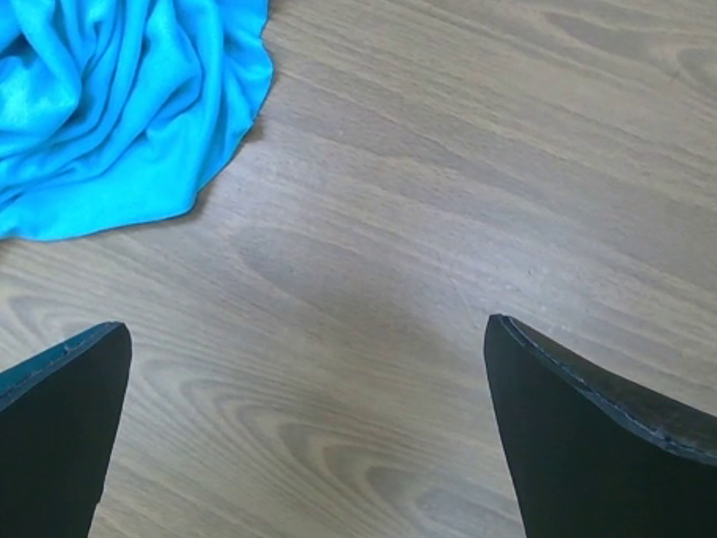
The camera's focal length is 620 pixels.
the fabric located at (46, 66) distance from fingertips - 175mm
